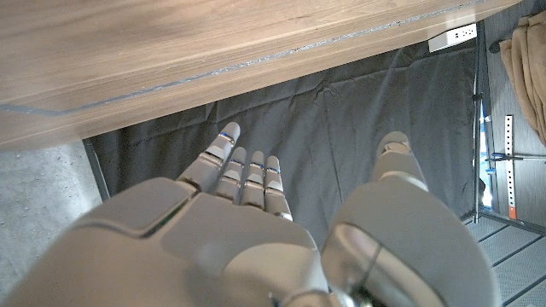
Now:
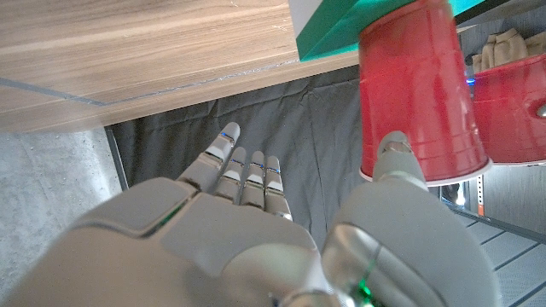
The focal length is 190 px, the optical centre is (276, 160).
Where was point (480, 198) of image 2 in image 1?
[511, 199]
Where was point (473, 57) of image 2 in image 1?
[501, 43]
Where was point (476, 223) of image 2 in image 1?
[507, 227]
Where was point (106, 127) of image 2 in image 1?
[84, 140]
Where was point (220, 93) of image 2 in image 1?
[219, 93]
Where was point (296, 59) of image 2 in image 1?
[316, 42]
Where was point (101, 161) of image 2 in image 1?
[81, 180]
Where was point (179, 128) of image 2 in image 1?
[172, 137]
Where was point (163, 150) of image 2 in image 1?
[154, 165]
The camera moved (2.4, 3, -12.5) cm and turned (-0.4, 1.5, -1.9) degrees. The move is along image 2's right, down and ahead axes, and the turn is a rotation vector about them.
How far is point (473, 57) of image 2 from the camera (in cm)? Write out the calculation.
Match in image 1: (501, 43)
Lens distortion: small, but non-square pixels can throw off triangulation
Depth by eye ~ 159.3 cm
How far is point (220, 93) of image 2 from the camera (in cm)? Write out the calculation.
Match in image 1: (219, 93)
Lens distortion: small
Corrected for the turn = (219, 93) rotated by (0.4, -1.5, 1.9) degrees = (216, 89)
Parallax in x = 216 - 220 = -4 px, too small to triangulate
Depth by eye ~ 64.3 cm
